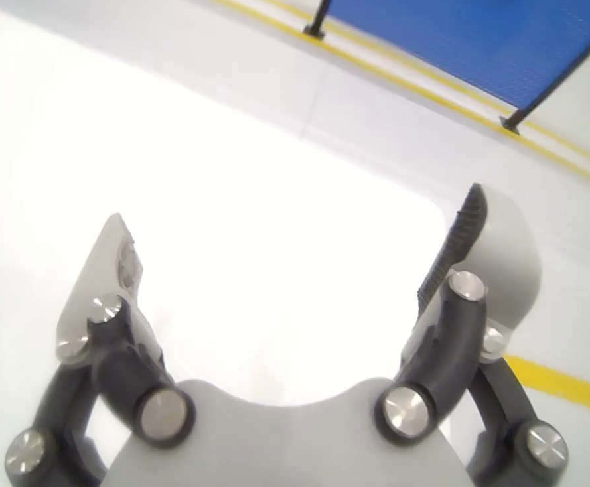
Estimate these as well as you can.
How far from the camera would you say the point at (143, 188) is (millimeters)? Just the number. -> 349
What's the depth to the point at (131, 110) (millimeters)? Just the number. -> 390
Is the point at (555, 116) or is the point at (417, 281) the farther one from the camera? -> point at (555, 116)
the point at (548, 154) or the point at (340, 257) nearer to camera -> point at (340, 257)
depth of the point at (383, 209)
(in millimeters) Just the number. -> 441
